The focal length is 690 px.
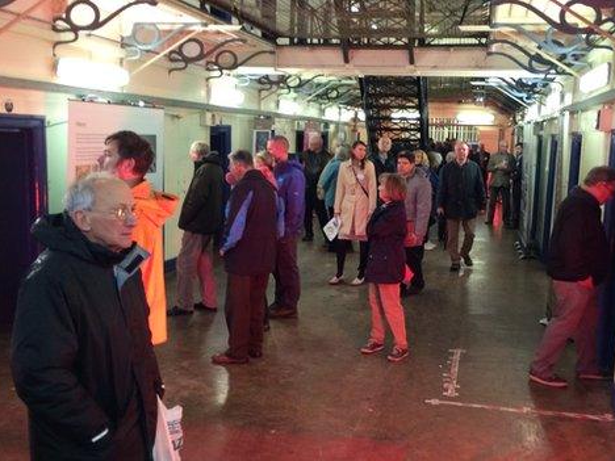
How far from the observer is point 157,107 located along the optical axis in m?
8.49

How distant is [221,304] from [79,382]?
5.28 metres

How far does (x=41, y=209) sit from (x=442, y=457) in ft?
14.4

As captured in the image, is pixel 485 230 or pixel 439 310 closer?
pixel 439 310

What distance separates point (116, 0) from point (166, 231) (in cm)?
353

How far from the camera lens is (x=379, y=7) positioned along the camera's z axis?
28.1 feet

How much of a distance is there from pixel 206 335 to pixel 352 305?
1855mm

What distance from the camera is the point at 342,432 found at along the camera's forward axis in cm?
441

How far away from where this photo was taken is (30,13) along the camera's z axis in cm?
607

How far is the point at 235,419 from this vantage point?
4579 mm

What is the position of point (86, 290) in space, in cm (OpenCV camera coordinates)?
(-74, 20, 234)

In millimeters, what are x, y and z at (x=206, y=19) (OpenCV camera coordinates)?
(-965, -2038, 6710)

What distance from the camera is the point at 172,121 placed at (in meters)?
9.36

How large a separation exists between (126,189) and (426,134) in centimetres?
1246

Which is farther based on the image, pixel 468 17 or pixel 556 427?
pixel 468 17

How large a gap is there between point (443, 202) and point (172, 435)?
282 inches

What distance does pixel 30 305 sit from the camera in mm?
2297

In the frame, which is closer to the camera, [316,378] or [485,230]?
[316,378]

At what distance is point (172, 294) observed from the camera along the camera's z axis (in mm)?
7949

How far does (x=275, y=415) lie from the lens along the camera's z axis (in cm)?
465

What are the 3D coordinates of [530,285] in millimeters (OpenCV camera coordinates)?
(2837, 703, 8658)

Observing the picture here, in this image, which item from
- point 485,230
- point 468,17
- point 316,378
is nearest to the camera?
point 316,378

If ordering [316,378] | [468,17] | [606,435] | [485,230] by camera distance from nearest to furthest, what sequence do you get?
[606,435] < [316,378] < [468,17] < [485,230]
